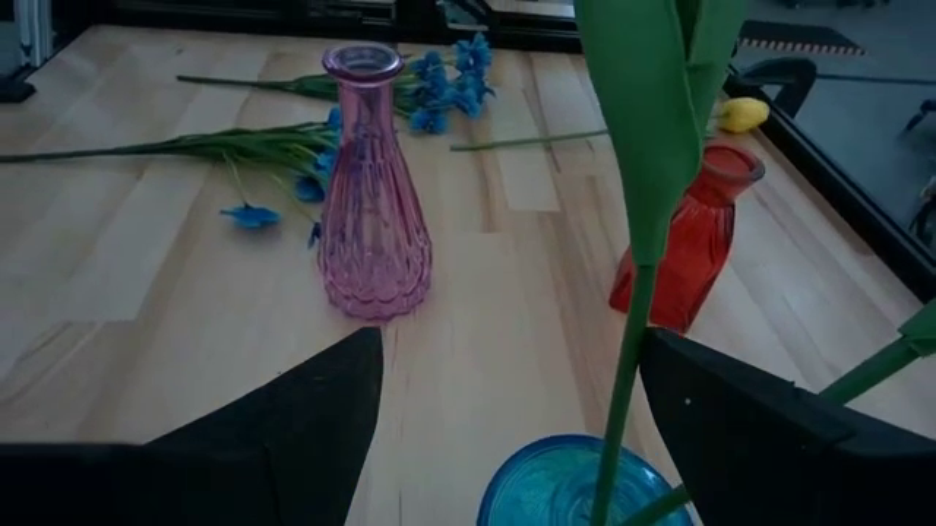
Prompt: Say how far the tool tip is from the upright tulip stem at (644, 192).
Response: 4.3 cm

